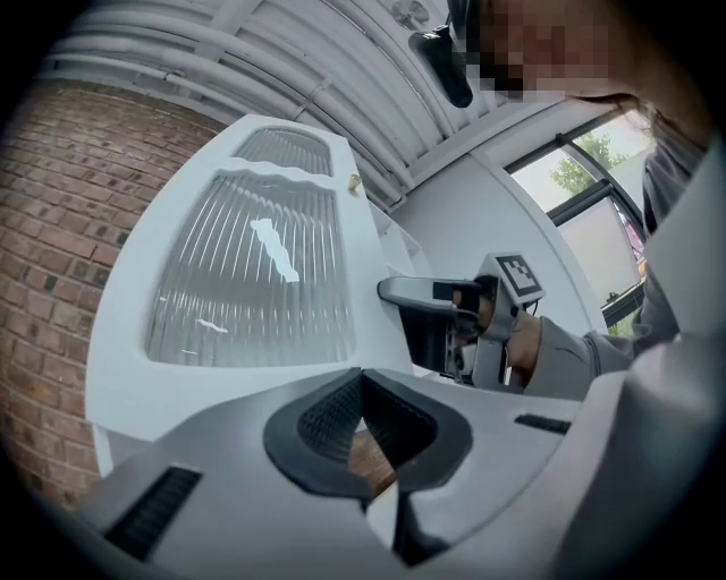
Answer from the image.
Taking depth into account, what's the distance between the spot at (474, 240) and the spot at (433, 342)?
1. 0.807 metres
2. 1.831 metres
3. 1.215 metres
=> 3
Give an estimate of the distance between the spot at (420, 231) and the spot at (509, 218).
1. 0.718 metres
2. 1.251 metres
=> 1
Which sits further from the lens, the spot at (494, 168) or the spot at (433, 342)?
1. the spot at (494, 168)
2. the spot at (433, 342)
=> 1
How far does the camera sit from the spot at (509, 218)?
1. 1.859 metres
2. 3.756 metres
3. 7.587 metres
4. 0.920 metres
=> 4
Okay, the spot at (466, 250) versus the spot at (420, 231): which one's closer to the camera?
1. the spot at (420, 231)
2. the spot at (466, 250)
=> 2
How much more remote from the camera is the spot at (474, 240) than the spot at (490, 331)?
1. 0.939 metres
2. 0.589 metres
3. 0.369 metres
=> 1
